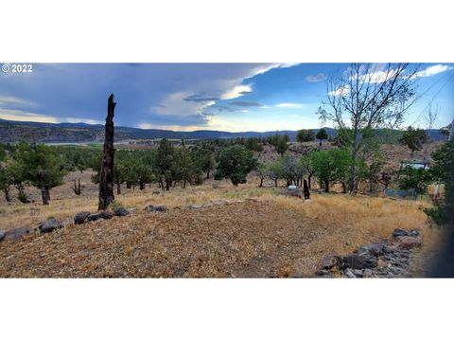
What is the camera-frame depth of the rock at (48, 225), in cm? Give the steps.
Edges: (39, 230), (60, 221)
Real size across the view ≈ 38.4 cm
Apparent size = √((60 − 39)² + (230 − 221)²) = 23 px
Focal length ≈ 210 px
Distance from the camera = focal length × real size ÷ apparent size = 210 × 38.4 ÷ 23 = 350.6 cm
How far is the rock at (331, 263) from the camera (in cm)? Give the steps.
Edges: (321, 264), (338, 264)
Real size across the view ≈ 23.8 cm
Apparent size = 338 − 321 = 17 px
Distance from the camera = focal length × real size ÷ apparent size = 210 × 23.8 ÷ 17 = 294.0 cm
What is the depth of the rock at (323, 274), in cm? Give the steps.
Edges: (314, 275), (333, 275)
Real size across the view ≈ 24.5 cm
Apparent size = 333 − 314 = 19 px
Distance from the camera = focal length × real size ÷ apparent size = 210 × 24.5 ÷ 19 = 270.8 cm
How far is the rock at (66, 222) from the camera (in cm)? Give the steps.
Edges: (60, 224), (74, 220)
Real size across the view ≈ 25.6 cm
Apparent size = √((74 − 60)² + (224 − 220)²) = 15 px
Distance from the camera = focal length × real size ÷ apparent size = 210 × 25.6 ÷ 15 = 358.4 cm
